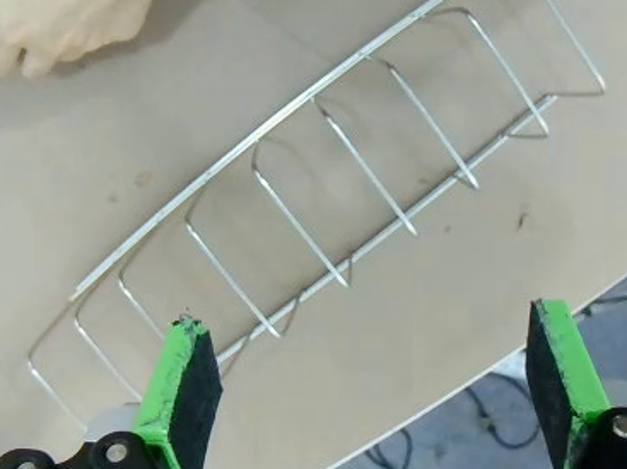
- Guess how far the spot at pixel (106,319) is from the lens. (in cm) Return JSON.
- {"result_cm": 37.3}
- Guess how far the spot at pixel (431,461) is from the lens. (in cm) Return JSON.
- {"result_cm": 118.3}
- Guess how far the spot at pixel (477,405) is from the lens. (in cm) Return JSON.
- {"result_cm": 115.8}
